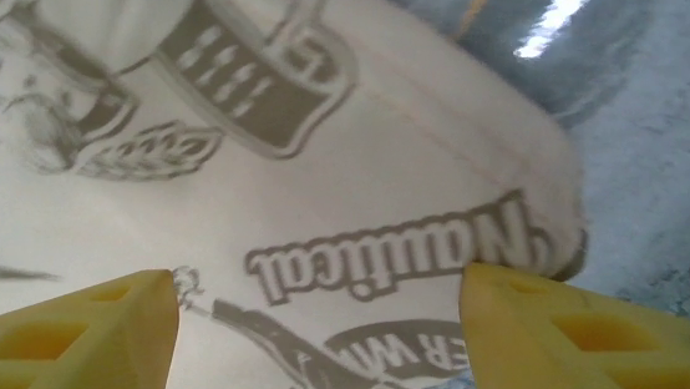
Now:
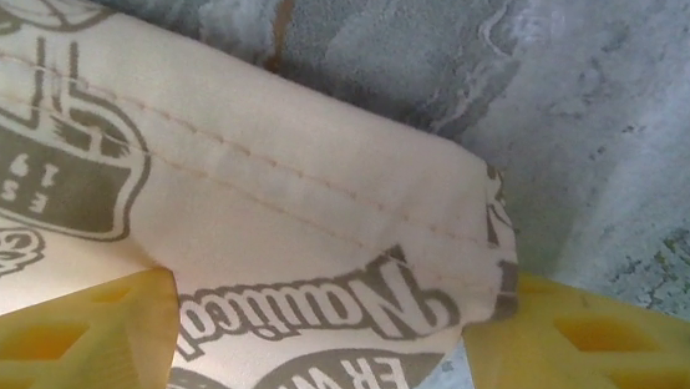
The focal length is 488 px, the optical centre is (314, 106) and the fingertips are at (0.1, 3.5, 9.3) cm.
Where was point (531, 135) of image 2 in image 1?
[620, 140]
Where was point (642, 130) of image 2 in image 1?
out of view
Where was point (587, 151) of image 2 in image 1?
[658, 162]
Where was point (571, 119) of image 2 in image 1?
[652, 133]
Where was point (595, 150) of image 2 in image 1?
[665, 163]
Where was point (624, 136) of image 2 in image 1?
[689, 156]
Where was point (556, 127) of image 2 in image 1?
[640, 138]
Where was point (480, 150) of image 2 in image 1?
[582, 144]
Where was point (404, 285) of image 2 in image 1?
[520, 222]
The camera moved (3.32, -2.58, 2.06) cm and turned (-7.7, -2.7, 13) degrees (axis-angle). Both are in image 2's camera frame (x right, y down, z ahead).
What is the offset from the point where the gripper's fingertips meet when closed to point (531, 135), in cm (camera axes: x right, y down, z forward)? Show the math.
Match in image 1: (620, 140)
Lens distortion: small
Without the rotation = (620, 140) rotated by (7.7, 2.7, -13) degrees = (648, 0)
Parallax in y = 0 - 135 = -135 px
Pixels from centre = 0 - 106 = -106 px
Depth = (focal length * move down - pixels from centre * move ahead) / parallax = (488 * (-2.58) - (-106) * 2.06) / (-135) = (-1259.04 - (-218.36)) / (-135) = -1040.68 / (-135) = 7.7 cm
Right of the camera = (x - centre x) * depth / focal length = (531 - 314) * 7.7 / 488 = 3.4 cm
Down from the camera = (y - centre y) * depth / focal length = (135 - 106) * 7.7 / 488 = 0.5 cm
Offset = (right, down, depth) - fingertips = (3.4, 0.5, 7.7) - (0.1, 3.5, 9.3) = (3.3, -3.0, -1.6) cm
Between the fingers? no
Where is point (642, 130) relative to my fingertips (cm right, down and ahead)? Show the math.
Match in image 1: out of view, so can't triangulate
Depth by eye ~ 7.5 cm
Right of the camera = (x - centre x) * depth / focal length = (642 - 314) * 7.5 / 488 = 5.0 cm
Down from the camera = (y - centre y) * depth / focal length = (130 - 106) * 7.5 / 488 = 0.4 cm
Offset = (right, down, depth) - fingertips = (5.0, 0.4, 7.5) - (0.1, 3.5, 9.3) = (4.9, -3.1, -1.8) cm
Between the fingers? no
